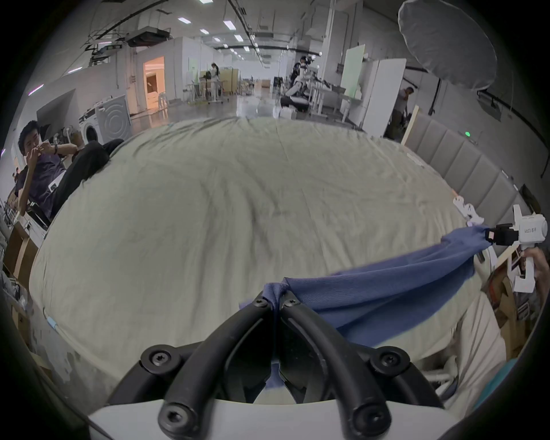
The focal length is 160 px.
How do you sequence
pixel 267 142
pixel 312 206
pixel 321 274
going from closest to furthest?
pixel 321 274 → pixel 312 206 → pixel 267 142

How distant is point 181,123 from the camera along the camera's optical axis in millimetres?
756

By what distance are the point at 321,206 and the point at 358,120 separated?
3.979 meters

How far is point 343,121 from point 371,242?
4026 mm

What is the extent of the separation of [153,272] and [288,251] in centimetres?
22.1

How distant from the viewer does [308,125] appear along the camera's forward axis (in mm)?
830

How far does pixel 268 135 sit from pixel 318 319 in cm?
68.4

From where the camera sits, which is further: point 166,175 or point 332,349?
point 166,175

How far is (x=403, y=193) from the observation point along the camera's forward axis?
17.40 inches

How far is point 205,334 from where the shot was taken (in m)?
0.160

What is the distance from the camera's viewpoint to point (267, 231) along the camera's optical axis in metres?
0.281

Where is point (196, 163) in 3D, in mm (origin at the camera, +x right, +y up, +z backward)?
(-229, 165, -420)

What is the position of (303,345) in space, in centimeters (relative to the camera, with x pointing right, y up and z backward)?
(1.4, -6.0, -6.4)

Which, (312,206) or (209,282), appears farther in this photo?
(312,206)

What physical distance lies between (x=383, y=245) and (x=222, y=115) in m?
3.683

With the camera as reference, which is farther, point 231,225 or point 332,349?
point 231,225

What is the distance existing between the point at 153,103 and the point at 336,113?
674.8 centimetres

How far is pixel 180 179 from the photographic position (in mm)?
363

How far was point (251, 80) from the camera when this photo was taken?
4783mm

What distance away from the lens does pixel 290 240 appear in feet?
0.891

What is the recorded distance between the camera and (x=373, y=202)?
0.377 m

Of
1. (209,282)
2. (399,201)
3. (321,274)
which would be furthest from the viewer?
(399,201)

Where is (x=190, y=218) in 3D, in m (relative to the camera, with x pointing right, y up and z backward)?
(-0.161, 0.005, -0.284)
